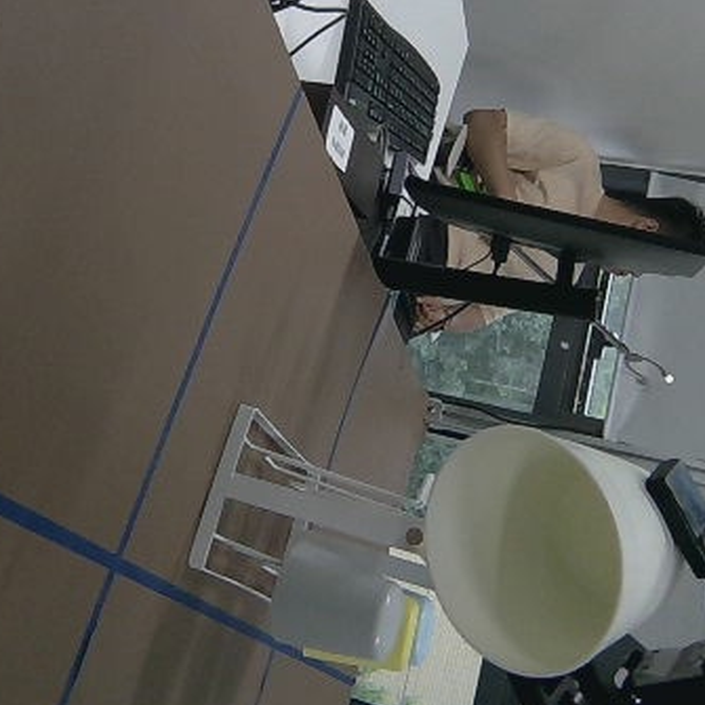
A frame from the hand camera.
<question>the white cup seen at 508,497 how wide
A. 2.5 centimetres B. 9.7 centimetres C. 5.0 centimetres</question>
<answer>B</answer>
